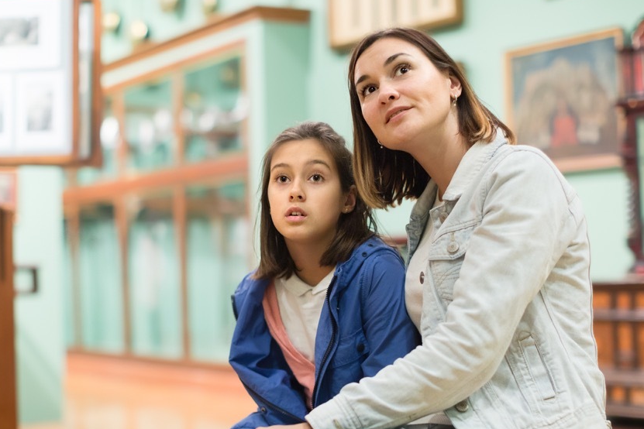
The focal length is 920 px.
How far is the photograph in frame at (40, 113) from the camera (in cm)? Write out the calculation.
Opposite edges: (43, 71), (43, 154)
Physical span ≈ 32.5 cm
Span in pixels = 154 − 71 = 83 px
Depth = focal length × physical span ÷ span in pixels = 920 × 32.5 ÷ 83 = 360.2 cm
